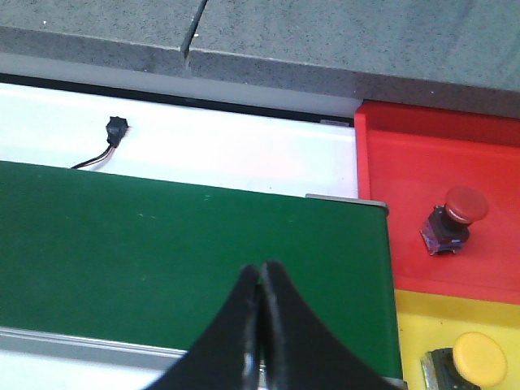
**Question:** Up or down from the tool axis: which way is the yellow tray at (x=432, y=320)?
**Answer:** down

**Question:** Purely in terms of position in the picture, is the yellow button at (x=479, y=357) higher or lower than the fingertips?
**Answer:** lower

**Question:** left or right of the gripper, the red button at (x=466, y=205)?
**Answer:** right

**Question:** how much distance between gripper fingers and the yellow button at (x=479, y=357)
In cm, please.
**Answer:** roughly 24.9 centimeters

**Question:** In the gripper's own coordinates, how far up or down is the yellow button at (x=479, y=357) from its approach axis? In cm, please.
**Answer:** 14.5 centimeters down

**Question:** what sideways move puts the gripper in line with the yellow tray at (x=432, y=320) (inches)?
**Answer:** 6.3 inches right

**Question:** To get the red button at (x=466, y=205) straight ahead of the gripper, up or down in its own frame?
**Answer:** down

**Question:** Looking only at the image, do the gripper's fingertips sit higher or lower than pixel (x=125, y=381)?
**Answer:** higher

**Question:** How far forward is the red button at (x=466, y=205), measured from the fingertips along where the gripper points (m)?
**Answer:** roughly 0.244 meters

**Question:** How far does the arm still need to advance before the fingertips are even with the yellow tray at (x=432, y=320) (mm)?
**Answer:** roughly 216 millimeters

